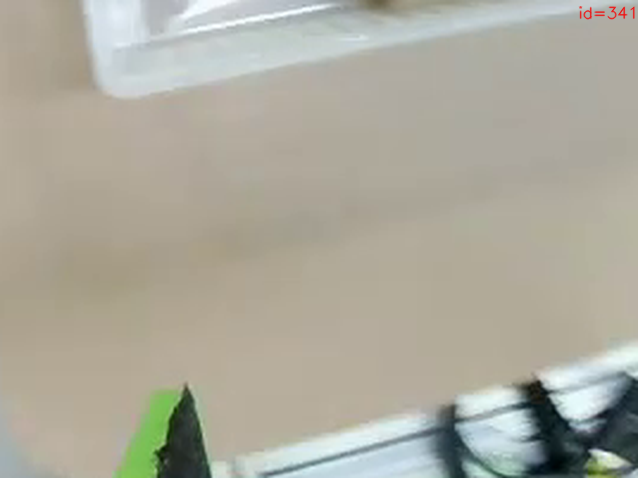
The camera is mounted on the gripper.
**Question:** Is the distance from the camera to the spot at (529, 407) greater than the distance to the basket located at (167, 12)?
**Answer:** yes

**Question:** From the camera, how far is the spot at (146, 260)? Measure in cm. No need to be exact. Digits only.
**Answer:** 38

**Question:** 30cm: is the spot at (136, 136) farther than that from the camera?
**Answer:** yes

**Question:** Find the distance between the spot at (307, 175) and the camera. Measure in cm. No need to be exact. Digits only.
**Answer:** 40

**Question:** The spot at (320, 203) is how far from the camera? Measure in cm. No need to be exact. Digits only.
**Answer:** 40

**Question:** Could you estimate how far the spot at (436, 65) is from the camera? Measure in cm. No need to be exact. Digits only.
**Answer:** 40

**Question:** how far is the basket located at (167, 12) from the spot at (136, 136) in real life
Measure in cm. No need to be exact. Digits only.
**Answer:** 6

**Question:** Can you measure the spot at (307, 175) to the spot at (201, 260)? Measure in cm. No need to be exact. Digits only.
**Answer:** 6

